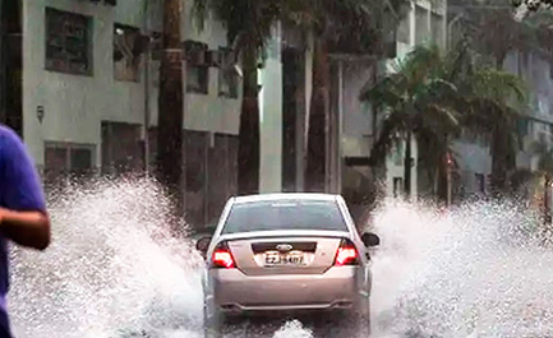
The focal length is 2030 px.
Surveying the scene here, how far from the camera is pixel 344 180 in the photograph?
7616cm

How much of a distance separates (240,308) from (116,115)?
31273mm

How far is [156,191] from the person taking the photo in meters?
45.6

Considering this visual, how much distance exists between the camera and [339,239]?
20.1 m

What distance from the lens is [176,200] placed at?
144 ft

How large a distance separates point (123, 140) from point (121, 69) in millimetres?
1820

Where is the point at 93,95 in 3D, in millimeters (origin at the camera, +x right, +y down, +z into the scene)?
(-4426, -1795, 49398)

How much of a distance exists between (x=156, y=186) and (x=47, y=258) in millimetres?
11153

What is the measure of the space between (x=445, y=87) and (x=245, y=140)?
23.8m

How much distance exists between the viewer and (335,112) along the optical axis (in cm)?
7220

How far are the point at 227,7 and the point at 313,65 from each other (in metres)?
13.6

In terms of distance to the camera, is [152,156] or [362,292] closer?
[362,292]

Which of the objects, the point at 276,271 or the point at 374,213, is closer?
the point at 276,271

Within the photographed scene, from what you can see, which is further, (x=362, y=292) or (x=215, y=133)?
(x=215, y=133)

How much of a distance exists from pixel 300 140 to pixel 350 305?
46.7 meters

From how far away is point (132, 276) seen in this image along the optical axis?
103 ft

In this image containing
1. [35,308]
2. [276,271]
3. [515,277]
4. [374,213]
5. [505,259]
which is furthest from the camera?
[374,213]

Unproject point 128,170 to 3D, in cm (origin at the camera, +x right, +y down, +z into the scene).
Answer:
(-370, 3, 5093)

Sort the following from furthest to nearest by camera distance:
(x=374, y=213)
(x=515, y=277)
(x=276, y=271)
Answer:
(x=374, y=213), (x=515, y=277), (x=276, y=271)

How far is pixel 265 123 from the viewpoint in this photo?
209 feet

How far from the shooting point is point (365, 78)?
78.6 meters

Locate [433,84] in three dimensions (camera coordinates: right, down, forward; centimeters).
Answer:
(562, -302, 7280)

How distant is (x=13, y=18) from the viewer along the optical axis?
32776 millimetres
